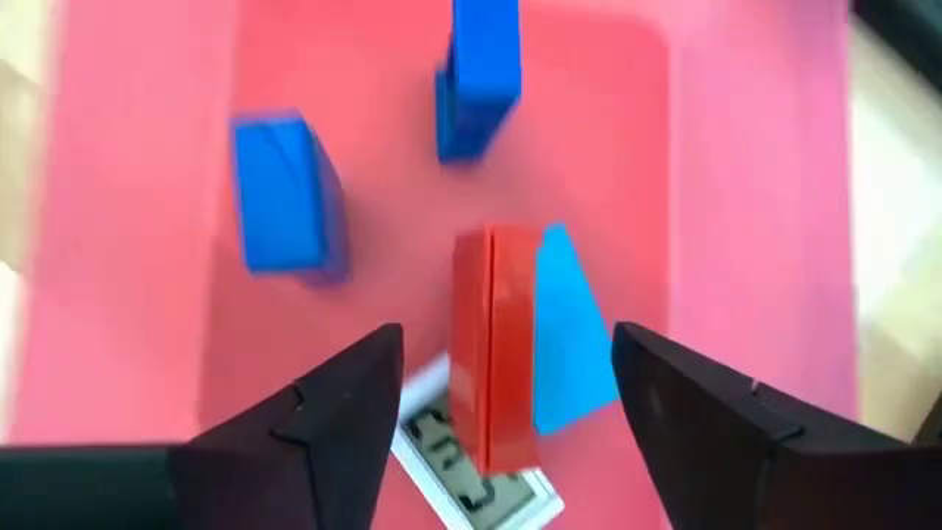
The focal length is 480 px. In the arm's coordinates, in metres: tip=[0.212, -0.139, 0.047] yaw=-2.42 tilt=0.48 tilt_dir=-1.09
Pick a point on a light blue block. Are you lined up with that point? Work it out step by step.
Light blue block: at (571, 342)
Where the gripper would land: (507, 340)
Offset right in the picture ~ 0.028 m
Offset up in the picture ~ -0.002 m
Picture right, in the arm's axes = (cos(yaw), sin(yaw)) = (cos(-2.42), sin(-2.42)) = (-0.751, -0.661)
Picture up, in the arm's axes = (-sin(yaw), cos(yaw)) = (0.661, -0.751)
Move = offset right * picture right + offset up * picture up = 0.028 * (-0.751, -0.661) + (-0.002) * (0.661, -0.751) = (-0.022, -0.017) m
New position = tip + move = (0.212, -0.139) + (-0.022, -0.017) = (0.190, -0.156) m
Distance to move = sqrt((-0.022)**2 + (-0.017)**2) = 0.028 m
Lined up (within 0.02 m)? 0.028 >= 0.02, so no
